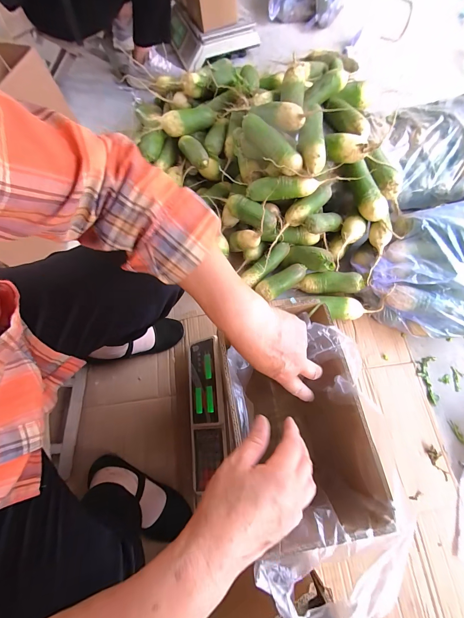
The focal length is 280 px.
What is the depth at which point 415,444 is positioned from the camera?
2.078ft

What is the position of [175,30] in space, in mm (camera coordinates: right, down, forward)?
(-241, -1204, 1160)

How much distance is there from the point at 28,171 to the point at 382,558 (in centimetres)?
45.7

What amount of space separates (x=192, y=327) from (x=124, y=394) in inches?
9.13

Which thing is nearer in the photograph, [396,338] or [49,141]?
[49,141]

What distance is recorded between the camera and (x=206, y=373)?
63.5 centimetres

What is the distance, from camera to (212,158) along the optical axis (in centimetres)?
78.6

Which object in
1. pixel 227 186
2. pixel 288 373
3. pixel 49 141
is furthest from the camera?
pixel 227 186

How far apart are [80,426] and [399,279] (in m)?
0.83

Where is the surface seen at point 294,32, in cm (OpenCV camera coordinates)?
(31.0, -136.4, 131.5)

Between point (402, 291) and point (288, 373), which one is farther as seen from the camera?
point (402, 291)

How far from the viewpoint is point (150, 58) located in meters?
1.03

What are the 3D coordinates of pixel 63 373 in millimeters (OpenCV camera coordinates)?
(-257, 98, 428)

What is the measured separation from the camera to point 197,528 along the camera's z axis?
0.702ft

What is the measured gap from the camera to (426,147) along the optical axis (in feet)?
2.47

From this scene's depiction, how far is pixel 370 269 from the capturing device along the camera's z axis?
2.257 feet

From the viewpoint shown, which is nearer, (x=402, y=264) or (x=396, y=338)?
(x=402, y=264)

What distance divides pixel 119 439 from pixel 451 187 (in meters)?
1.12

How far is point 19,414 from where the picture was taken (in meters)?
0.28

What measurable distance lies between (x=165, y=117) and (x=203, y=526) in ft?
2.99

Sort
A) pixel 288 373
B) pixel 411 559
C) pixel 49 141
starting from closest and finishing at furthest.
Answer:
1. pixel 49 141
2. pixel 288 373
3. pixel 411 559

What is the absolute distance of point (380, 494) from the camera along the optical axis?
30.3 centimetres

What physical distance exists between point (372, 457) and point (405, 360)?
49.0cm
